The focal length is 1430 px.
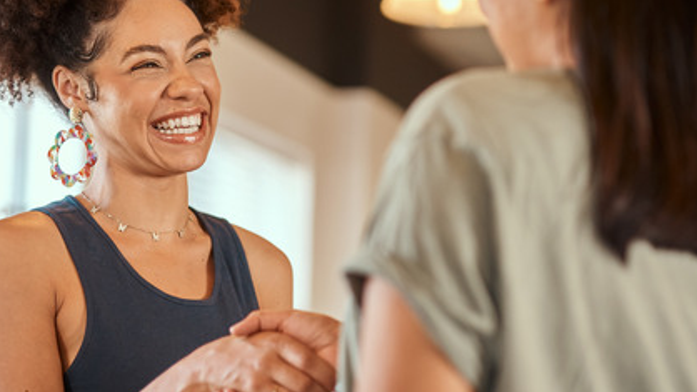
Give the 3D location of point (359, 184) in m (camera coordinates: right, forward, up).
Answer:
(0.06, 7.71, 0.06)

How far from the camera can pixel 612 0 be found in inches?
41.3

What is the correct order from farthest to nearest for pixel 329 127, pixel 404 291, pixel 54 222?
1. pixel 329 127
2. pixel 54 222
3. pixel 404 291

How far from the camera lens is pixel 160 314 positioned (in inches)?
65.6

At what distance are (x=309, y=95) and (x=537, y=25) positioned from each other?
6329mm

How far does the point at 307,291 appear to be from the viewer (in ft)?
24.5

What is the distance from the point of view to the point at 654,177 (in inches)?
40.0

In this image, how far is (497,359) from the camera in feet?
3.30

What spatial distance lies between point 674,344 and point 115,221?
33.7 inches

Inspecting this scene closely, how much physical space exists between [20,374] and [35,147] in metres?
3.69

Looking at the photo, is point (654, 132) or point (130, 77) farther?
point (130, 77)

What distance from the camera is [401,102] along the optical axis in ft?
27.8

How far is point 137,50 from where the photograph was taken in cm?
174

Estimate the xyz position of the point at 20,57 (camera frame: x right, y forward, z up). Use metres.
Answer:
(-0.42, 1.85, 0.18)

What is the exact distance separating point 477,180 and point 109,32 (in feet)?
2.85

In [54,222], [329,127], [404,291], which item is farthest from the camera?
[329,127]

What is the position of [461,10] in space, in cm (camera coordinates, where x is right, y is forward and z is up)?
(34, 436, 57)

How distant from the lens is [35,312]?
1.56 m

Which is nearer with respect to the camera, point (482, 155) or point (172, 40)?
point (482, 155)

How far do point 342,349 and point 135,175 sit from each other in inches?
30.1

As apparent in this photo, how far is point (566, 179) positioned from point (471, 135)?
77 millimetres

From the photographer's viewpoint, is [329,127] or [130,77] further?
[329,127]

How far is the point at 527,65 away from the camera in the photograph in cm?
113
